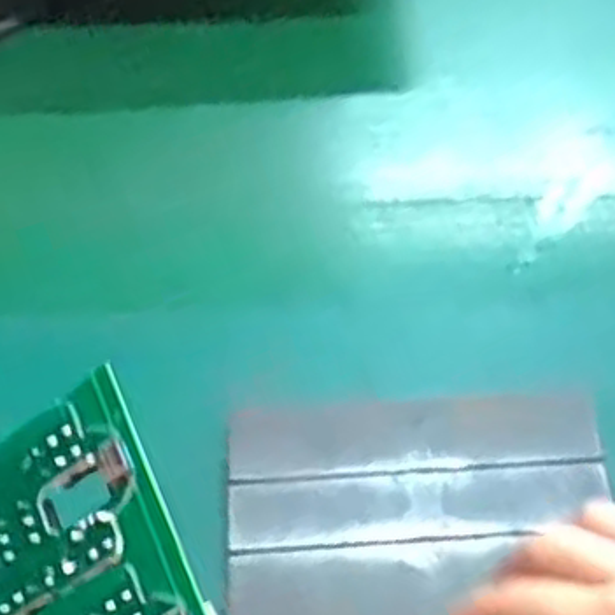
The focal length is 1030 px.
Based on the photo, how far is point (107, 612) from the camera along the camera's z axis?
252mm

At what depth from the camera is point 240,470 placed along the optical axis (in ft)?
1.34

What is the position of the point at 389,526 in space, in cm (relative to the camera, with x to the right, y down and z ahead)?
(3.1, 8.4, 39.0)

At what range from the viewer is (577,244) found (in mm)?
494

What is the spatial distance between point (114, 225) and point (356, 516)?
0.35m

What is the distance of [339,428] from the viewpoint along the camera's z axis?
0.42 metres

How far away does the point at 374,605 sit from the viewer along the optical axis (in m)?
0.37

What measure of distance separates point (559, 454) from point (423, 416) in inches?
2.28

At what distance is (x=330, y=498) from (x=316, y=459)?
17mm

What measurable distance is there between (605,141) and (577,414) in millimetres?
596

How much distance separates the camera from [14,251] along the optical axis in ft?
2.25

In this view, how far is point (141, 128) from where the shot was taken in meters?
0.67

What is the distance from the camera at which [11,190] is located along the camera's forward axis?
0.67m

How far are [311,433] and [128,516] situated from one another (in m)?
0.16

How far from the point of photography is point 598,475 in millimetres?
394

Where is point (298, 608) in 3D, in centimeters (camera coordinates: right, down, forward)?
(-0.3, 11.0, 37.0)

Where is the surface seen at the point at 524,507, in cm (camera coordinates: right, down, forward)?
(8.4, 7.7, 38.8)

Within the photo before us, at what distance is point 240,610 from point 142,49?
38.6 cm
